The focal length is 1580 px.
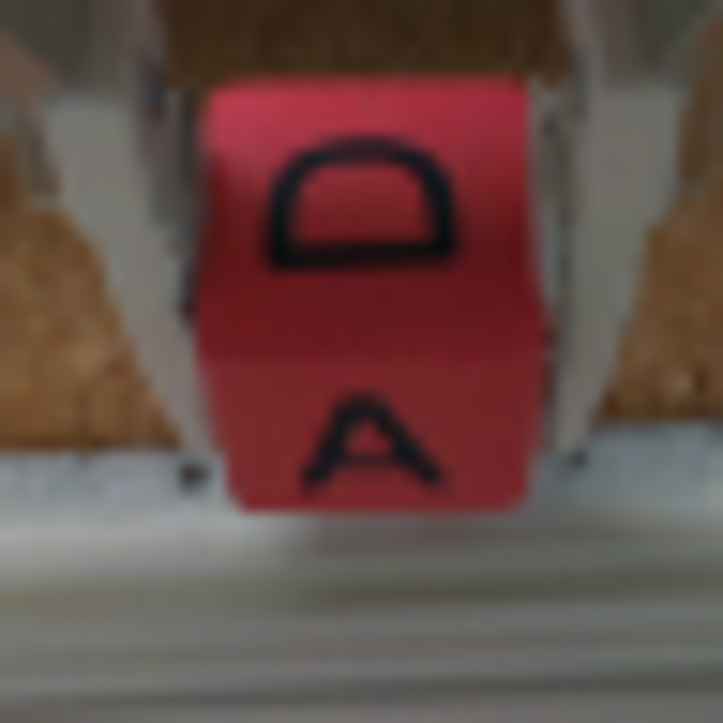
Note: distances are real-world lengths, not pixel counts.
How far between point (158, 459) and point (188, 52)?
4.81 inches

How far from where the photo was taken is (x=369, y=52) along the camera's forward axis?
0.309m

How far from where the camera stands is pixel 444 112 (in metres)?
0.185

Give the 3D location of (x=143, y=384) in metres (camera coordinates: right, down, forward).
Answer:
(-0.030, 0.003, 0.220)

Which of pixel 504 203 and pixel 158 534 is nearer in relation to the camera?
pixel 504 203

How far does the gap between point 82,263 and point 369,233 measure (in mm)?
83

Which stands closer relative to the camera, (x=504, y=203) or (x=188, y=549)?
(x=504, y=203)

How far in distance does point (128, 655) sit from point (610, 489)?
0.068 m

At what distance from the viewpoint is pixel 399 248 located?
0.576ft

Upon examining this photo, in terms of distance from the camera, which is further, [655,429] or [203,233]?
[655,429]

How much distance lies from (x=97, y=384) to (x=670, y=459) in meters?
0.079

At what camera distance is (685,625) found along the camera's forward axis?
0.197 metres

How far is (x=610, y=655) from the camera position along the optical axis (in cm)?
19.4

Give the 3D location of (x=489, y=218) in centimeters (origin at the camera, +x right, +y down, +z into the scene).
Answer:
(1.4, -1.6, 17.7)

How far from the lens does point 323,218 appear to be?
17.8cm

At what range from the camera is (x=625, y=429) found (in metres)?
0.210

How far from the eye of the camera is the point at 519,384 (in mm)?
175

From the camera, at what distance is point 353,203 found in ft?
0.584

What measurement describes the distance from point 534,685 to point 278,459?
41mm

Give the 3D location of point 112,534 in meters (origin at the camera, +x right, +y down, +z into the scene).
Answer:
(-0.033, 0.023, 0.214)
